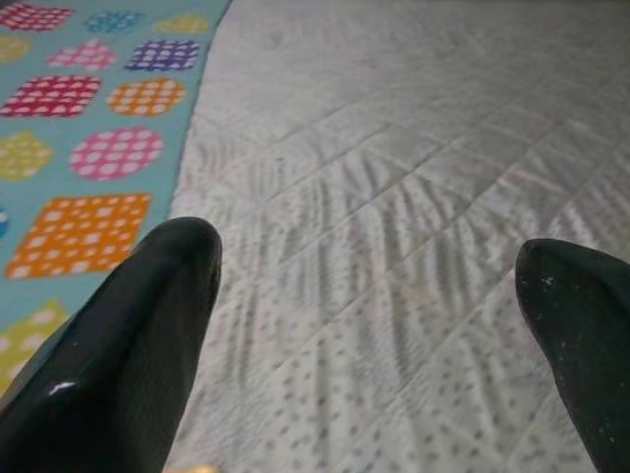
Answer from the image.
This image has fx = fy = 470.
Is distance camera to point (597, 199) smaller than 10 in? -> nope
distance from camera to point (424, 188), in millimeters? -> about 620 mm
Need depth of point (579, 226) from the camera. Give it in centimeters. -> about 56.6 cm
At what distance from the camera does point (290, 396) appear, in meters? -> about 0.410 m
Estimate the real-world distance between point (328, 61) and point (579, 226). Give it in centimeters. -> about 56.4 cm
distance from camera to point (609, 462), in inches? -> about 2.8 in
